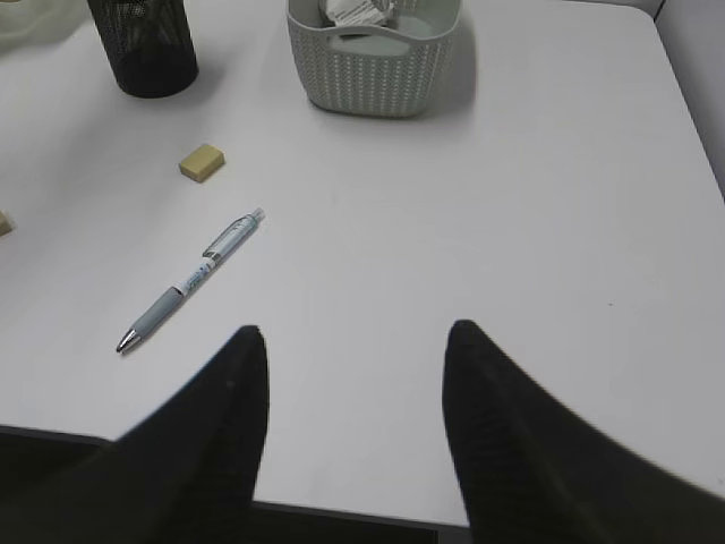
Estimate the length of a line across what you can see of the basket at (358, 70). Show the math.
True span ≈ 13.1 cm
Opposite edges: (295, 58), (449, 58)
Apparent span = 449 - 295 = 154 px
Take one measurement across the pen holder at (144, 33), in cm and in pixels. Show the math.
True span ≈ 7.4 cm
Opposite edges: (107, 53), (190, 33)
Apparent span = √((190 - 107)² + (53 - 33)²) = 85 px
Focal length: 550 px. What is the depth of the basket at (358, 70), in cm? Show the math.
Distance from the camera = focal length · true span / apparent span = 550 · 13.1 / 154 = 46.8 cm
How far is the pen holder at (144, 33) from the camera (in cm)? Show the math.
Distance from the camera = focal length · true span / apparent span = 550 · 7.4 / 85 = 47.9 cm
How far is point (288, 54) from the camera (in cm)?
57.2
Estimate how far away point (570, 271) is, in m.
0.42
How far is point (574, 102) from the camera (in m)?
0.54
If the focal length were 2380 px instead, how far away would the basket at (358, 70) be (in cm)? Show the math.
Distance from the camera = focal length · true span / apparent span = 2380 · 13.1 / 154 = 202.5 cm
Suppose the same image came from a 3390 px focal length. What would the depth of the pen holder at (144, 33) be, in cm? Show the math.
Distance from the camera = focal length · true span / apparent span = 3390 · 7.4 / 85 = 295.1 cm
